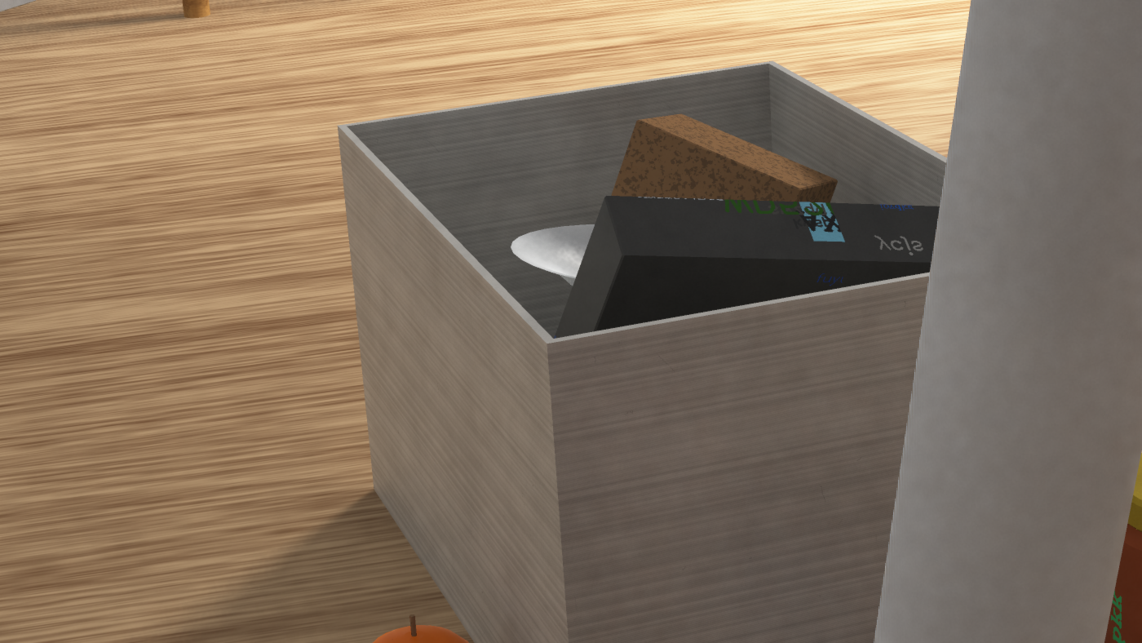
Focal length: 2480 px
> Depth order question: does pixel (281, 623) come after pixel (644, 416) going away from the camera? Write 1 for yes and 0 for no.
1
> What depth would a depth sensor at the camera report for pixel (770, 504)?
~42.9in
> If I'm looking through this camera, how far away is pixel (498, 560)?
~46.3in
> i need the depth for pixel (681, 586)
~42.8in
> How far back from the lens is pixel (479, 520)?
~47.3in
